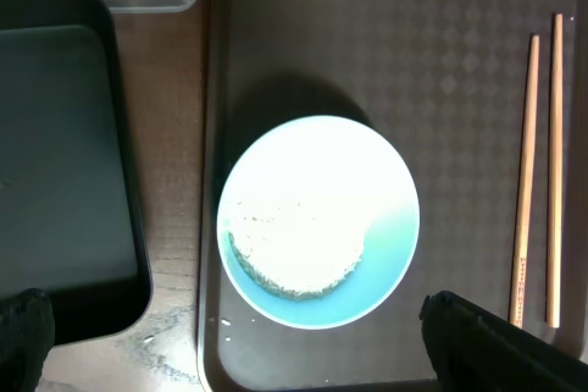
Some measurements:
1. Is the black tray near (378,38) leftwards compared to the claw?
No.
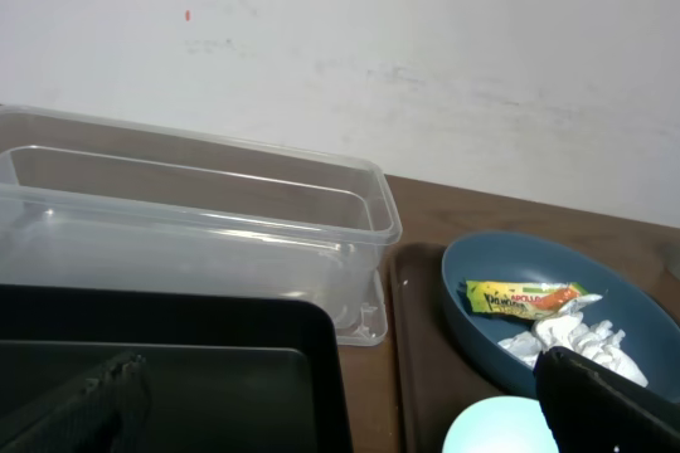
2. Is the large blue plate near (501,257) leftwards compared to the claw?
No.
